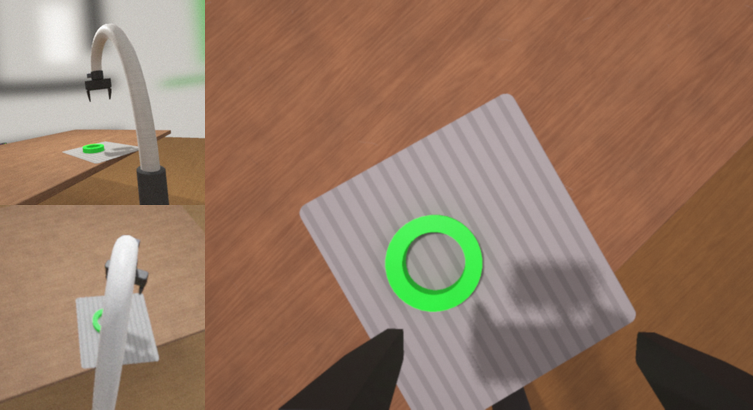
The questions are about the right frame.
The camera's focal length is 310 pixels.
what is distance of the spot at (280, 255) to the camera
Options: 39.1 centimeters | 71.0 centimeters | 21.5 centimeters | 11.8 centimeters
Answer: 39.1 centimeters
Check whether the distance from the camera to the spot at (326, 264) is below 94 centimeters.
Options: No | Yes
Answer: Yes
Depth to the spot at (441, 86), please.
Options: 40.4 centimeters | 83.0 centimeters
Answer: 40.4 centimeters
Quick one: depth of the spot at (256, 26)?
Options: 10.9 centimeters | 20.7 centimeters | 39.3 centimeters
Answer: 39.3 centimeters
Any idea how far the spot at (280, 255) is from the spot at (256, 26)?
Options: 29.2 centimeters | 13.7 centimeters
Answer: 29.2 centimeters
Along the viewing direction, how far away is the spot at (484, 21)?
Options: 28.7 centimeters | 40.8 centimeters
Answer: 40.8 centimeters
